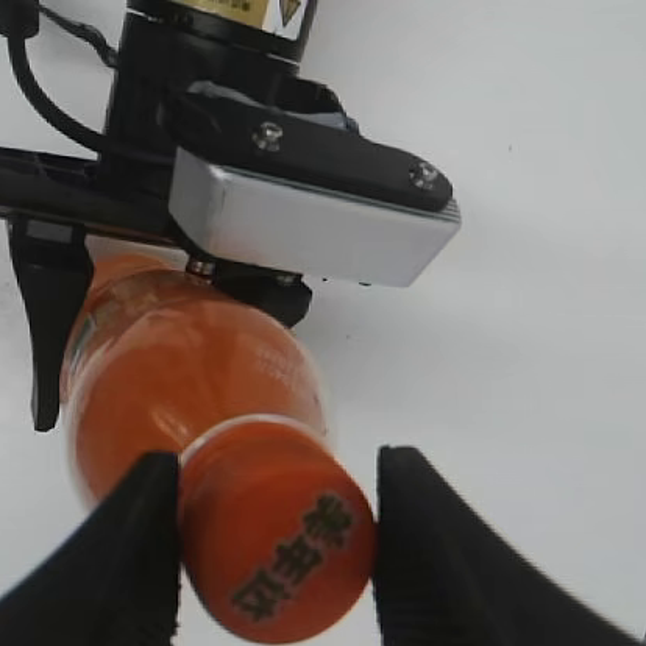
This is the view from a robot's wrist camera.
Query: Give me the fingertip distance to the orange cap at (281, 556). Answer in centimeters.
Result: 1.2 cm
